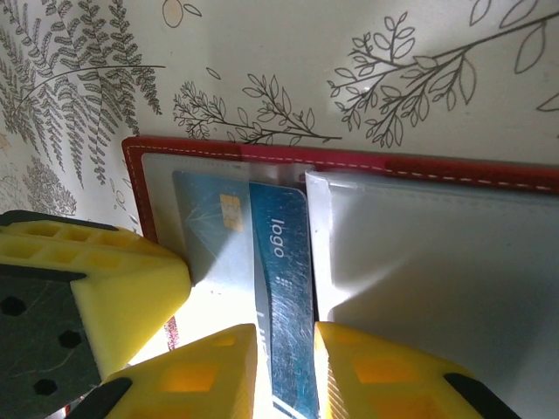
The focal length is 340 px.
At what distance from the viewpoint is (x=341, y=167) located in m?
0.081

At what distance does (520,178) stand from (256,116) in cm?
6.3

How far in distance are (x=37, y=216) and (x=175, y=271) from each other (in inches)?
2.30

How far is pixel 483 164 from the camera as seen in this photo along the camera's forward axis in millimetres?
65

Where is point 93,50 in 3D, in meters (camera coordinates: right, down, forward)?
(-0.070, -0.059, 0.125)

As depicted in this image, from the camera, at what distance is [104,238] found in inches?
5.00

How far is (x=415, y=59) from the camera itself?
0.216 ft

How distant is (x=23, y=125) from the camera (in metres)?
0.190

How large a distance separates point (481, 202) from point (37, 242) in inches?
4.98

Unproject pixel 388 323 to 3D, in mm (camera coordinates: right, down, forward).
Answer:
(27, 29, 86)

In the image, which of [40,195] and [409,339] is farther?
[40,195]

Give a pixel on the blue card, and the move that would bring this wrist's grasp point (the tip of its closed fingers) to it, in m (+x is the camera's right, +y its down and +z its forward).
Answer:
[279,253], offset (-0.002, -0.023, 0.006)

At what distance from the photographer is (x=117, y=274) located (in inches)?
4.11

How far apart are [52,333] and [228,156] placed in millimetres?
71

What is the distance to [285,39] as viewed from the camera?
0.261 feet

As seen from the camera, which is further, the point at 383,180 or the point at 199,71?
the point at 199,71

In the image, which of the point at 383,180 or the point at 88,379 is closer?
the point at 383,180

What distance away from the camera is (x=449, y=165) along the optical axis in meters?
0.068
